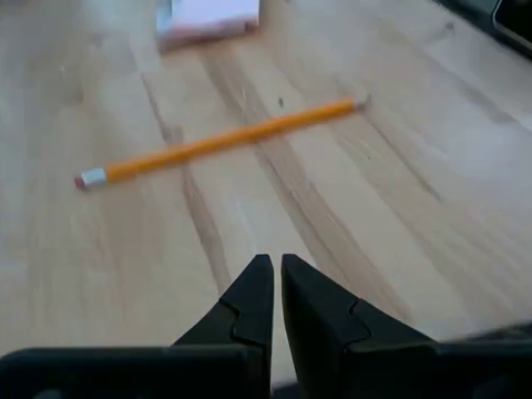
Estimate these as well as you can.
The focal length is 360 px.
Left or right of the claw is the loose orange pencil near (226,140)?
Left.
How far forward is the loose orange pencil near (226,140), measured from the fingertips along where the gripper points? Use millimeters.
124 millimeters.
